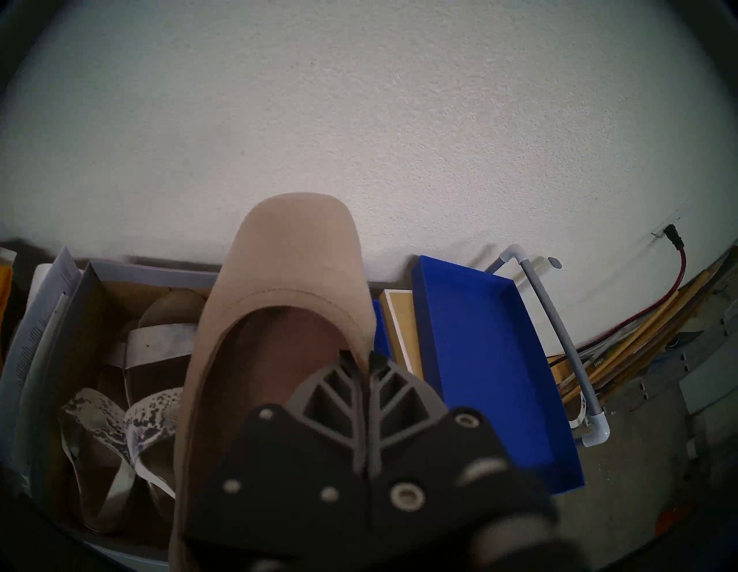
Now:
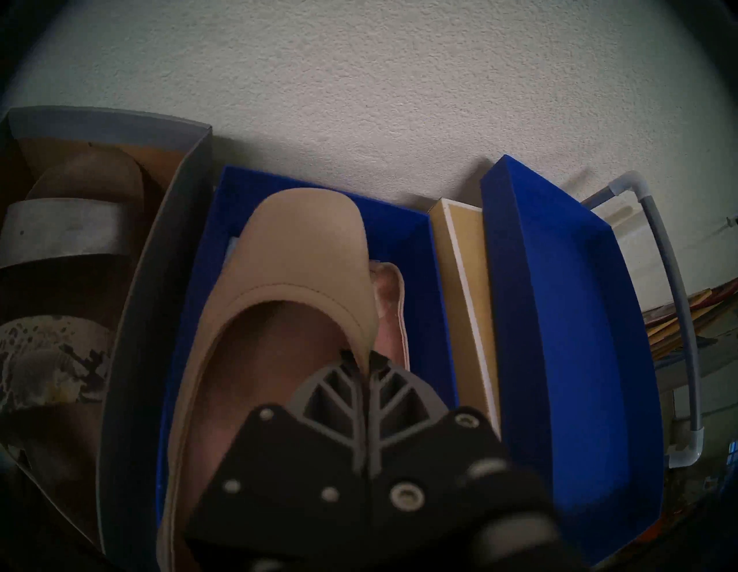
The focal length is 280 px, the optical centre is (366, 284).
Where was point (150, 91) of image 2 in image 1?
[196, 247]
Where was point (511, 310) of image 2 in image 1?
[427, 353]
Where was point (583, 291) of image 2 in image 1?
[495, 331]
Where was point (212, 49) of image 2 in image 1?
[237, 226]
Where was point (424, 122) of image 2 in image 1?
[367, 245]
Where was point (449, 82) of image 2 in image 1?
[376, 224]
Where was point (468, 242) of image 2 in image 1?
[403, 315]
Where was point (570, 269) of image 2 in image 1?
[482, 318]
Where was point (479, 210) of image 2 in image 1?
[410, 292]
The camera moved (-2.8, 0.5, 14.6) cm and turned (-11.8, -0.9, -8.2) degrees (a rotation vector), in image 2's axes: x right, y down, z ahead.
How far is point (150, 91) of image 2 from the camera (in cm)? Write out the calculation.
Match in image 1: (196, 247)
Lens distortion: too large to triangulate
Depth by eye ≈ 18.0 cm
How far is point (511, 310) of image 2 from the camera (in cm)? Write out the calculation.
Match in image 1: (427, 353)
Lens distortion: small
Corrected for the turn = (427, 353) rotated by (11.8, 0.9, 8.2) degrees = (423, 302)
Disparity in x = 423 - 511 = -88 px
Pixels from centre = 423 - 366 = 57 px
Depth = (focal length × move right - pixels from centre × move ahead) / disparity = (280 × (-2.8) - 57 × 14.6) / (-88) = (-784 - 832.2) / (-88) = -1616.2 / (-88) = 18.4 cm
